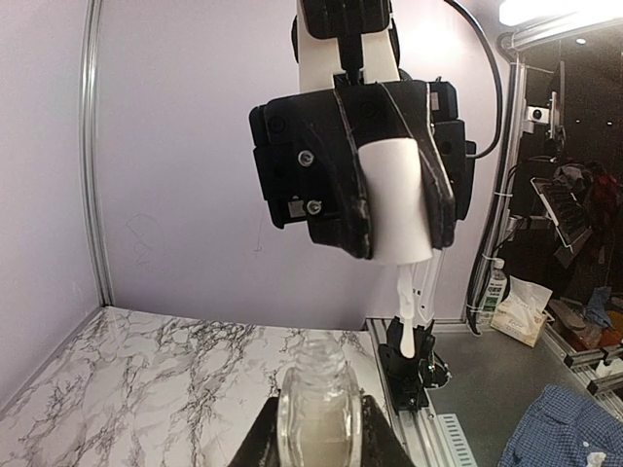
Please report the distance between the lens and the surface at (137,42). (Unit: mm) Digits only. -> 589
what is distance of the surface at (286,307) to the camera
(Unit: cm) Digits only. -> 81.9
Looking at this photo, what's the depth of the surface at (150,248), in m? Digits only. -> 0.760
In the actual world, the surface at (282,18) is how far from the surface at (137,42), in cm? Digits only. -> 34.3
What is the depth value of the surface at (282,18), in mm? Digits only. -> 591
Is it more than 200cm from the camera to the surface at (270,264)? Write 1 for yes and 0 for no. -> 0
